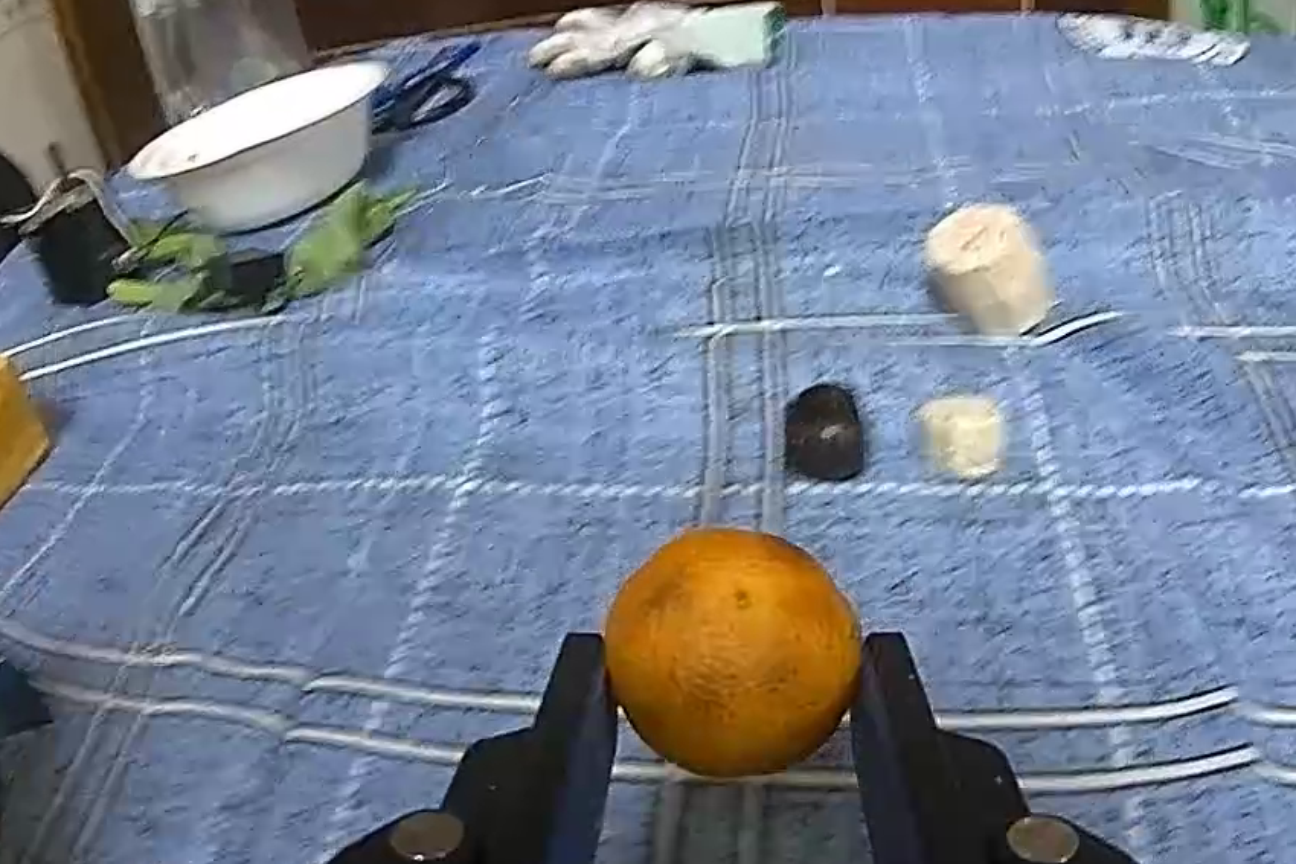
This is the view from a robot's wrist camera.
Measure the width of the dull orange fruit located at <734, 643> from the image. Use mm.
Edge to edge, the dull orange fruit located at <734, 643> spans 30 mm.
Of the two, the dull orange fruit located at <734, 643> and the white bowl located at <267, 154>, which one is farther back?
For the dull orange fruit located at <734, 643> versus the white bowl located at <267, 154>, the deeper object is the white bowl.
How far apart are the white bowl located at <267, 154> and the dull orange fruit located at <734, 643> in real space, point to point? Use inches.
The vector from the white bowl located at <267, 154> to the dull orange fruit located at <734, 643> has a length of 15.8 in.
